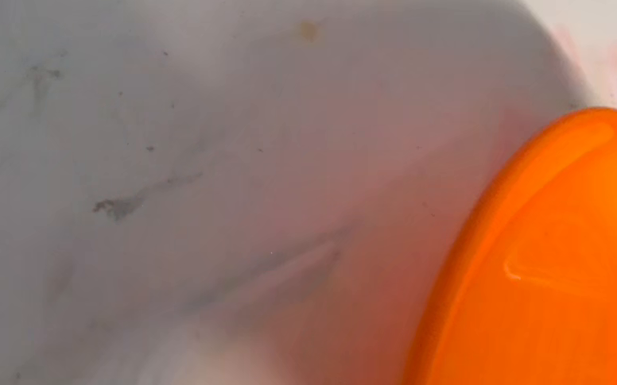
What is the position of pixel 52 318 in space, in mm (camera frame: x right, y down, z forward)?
(-47, 22, 109)

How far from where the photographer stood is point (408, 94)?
15.1 cm

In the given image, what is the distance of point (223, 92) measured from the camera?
126 mm

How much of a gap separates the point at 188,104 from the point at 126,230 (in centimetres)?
2.8

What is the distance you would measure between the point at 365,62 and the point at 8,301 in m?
0.09

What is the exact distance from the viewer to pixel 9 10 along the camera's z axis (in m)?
0.11

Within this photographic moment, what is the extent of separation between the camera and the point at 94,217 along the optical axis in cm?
11.3

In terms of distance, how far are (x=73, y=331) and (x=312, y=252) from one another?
0.05 metres

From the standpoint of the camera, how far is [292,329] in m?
0.13

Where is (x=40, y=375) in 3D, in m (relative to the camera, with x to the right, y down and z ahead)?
(-0.048, 0.032, 0.108)

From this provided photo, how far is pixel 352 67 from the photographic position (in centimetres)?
14.2

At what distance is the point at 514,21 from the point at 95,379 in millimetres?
156

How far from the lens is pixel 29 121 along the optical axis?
0.355 feet

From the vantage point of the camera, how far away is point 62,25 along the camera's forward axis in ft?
0.36

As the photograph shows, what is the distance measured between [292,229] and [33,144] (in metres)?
0.06

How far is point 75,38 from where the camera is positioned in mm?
112

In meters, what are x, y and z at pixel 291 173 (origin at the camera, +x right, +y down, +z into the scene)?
(-0.003, -0.004, 0.133)
